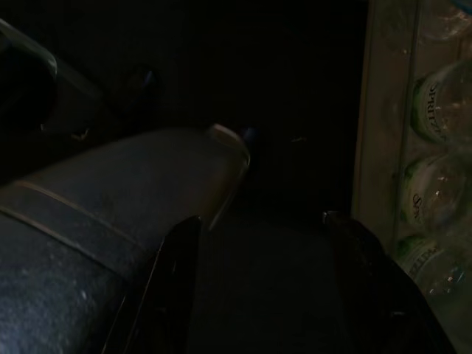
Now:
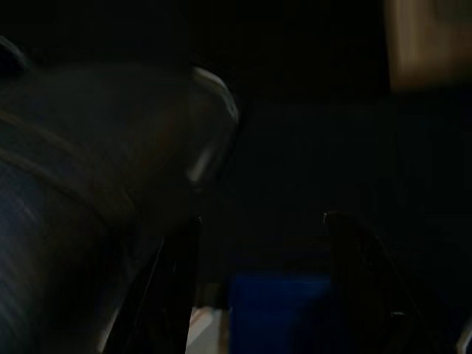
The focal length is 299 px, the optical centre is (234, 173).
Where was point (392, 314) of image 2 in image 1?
on the gripper
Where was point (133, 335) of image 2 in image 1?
on the gripper
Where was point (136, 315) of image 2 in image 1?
on the gripper
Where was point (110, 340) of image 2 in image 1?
on the gripper
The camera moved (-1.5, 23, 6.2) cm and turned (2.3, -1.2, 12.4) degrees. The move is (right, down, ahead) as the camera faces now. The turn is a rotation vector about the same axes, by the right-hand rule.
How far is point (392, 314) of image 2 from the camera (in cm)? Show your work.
Same point in image 1: it moves with the camera, so can't triangulate
Depth ≈ 6.6 cm
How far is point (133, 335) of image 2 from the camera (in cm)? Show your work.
Same point in image 1: it moves with the camera, so can't triangulate
Depth ≈ 6.5 cm
